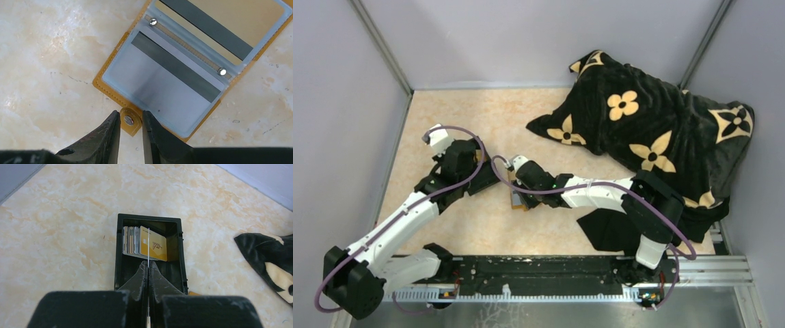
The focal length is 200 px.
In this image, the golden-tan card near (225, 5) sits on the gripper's right.
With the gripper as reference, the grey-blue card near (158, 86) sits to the right.
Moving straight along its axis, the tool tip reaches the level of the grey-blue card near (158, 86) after 3.0 centimeters.
